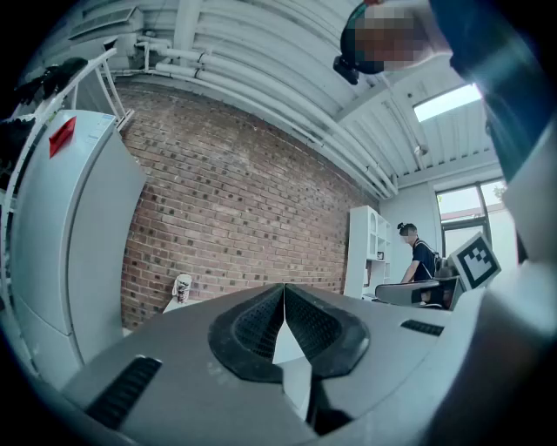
Can you tell me whether the cup @ (183,287) or the spot at pixel (262,264) is closer to the camera?
The cup @ (183,287)

Can you tell me whether the spot at pixel (224,209) or the spot at pixel (376,219) is closer to the camera?
The spot at pixel (224,209)

Can you tell me whether the spot at pixel (325,257) or the spot at pixel (216,319) is closer to the camera?
The spot at pixel (216,319)

depth from camera for the spot at pixel (352,196)
Report lengths in feet. Round it.
~6 ft

Tell me the distance from the viewpoint to the spot at pixel (380,219). Report lengths in feet. Round it.
~5 ft

Give the 3D distance separating the spot at pixel (325,257) and the cup @ (183,287). Report lengths in feet. Round it.
~4 ft

How much distance lies between the spot at pixel (216,319) and the spot at pixel (224,209), point to point in feet? Round it.
~3 ft

